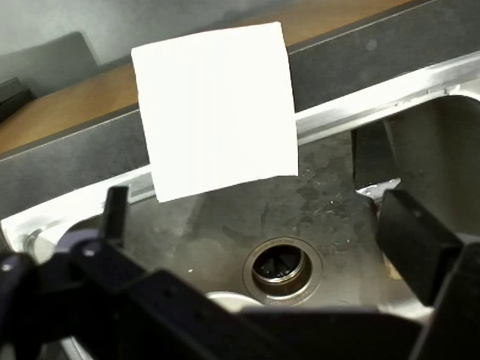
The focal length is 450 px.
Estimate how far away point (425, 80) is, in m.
0.42
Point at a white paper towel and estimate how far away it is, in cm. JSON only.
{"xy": [212, 74], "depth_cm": 42.5}
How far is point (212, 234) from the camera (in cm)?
63.0
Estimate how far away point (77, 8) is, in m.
1.18
